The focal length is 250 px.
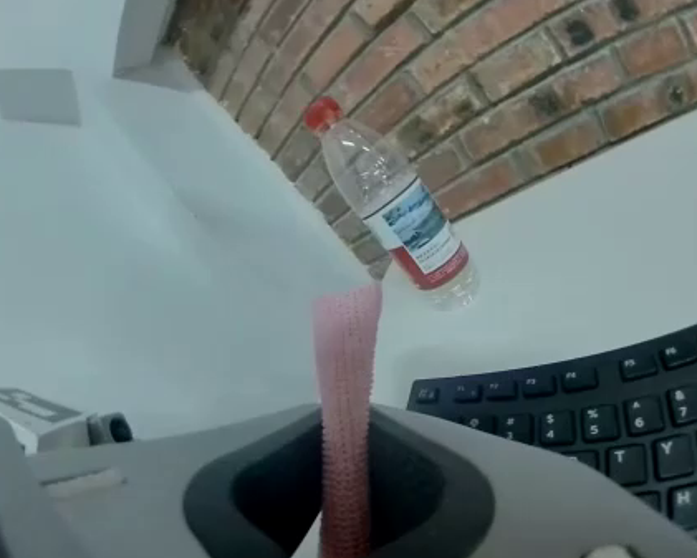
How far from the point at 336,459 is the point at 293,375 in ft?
1.210

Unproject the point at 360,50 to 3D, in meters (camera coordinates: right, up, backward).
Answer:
(0.016, 0.327, -0.287)

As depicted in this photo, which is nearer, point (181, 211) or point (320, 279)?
point (181, 211)

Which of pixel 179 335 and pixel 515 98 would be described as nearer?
pixel 515 98

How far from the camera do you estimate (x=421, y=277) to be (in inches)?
8.92

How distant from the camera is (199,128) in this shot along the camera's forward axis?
0.409 m

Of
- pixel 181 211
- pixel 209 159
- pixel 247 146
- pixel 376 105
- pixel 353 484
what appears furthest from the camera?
pixel 247 146

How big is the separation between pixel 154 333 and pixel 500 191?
22.49 inches

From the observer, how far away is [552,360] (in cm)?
13.0

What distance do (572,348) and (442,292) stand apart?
0.121 m

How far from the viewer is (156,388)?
1.069 ft

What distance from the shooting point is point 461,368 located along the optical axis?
0.181 m

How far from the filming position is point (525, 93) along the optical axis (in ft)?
0.768

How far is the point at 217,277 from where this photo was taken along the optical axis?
1.260 feet

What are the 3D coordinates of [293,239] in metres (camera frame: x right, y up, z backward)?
(-0.106, 0.078, -0.478)

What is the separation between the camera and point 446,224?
0.693 ft

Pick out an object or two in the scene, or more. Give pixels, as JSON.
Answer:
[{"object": "cloth", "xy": [350, 333]}, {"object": "keyboard", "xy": [664, 432]}]

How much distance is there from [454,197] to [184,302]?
45.8cm
